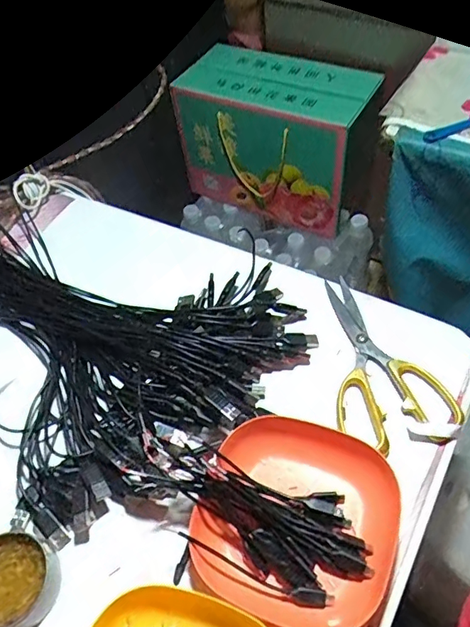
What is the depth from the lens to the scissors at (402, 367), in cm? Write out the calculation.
Opposite edges: (325, 281), (461, 425)
Real span parallel to the image plane ~ 18.2 cm
Span in the image = sqrt((461 - 325)**2 + (425 - 281)**2) = 198 px
Focal length ~ 500 px
Depth = focal length * real span / span in the image = 500 * 18.2 / 198 = 46.0 cm
